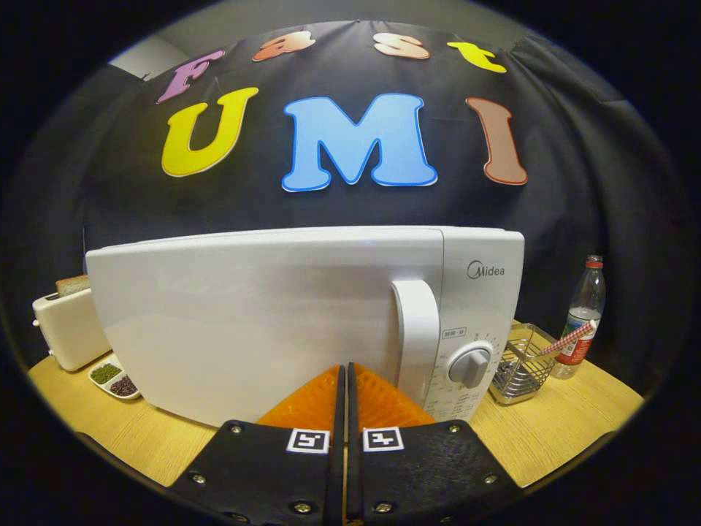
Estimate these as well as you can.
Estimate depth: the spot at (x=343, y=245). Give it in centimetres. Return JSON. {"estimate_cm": 13.7}
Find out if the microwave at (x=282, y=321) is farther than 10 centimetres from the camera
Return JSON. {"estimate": true}
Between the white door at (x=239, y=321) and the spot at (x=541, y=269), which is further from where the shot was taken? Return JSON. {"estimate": "spot at (x=541, y=269)"}
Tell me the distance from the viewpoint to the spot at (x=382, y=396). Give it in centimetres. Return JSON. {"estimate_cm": 10.3}
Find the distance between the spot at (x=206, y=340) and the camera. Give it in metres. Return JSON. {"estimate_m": 0.145}
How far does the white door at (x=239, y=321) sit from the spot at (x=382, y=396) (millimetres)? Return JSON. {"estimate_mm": 104}
